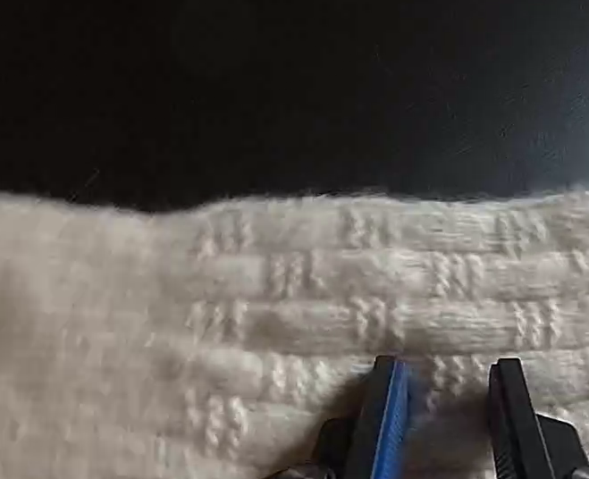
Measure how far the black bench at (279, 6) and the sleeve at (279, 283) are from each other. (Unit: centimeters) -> My estimate is 13.0 cm.
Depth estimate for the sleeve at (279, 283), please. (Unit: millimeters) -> 150 mm, roughly.
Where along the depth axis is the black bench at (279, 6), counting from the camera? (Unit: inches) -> It's about 8.7 in away.
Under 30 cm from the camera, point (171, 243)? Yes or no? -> Yes
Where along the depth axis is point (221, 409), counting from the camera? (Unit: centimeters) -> Somewhere near 13.4 cm.
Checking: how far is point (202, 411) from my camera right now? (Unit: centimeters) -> Maybe 13.4 cm.
